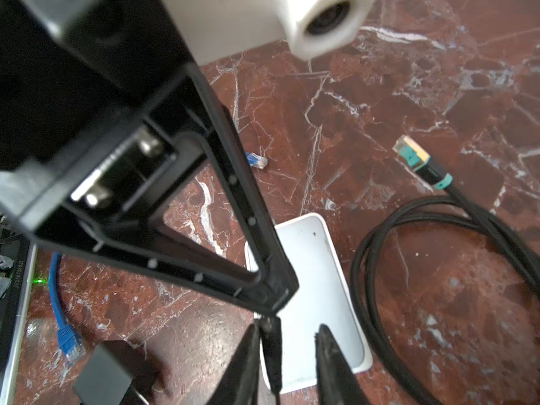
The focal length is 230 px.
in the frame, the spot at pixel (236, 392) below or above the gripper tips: below
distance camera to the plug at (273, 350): 83 millimeters
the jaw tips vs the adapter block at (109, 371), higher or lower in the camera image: higher
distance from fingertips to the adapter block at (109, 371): 169 millimeters
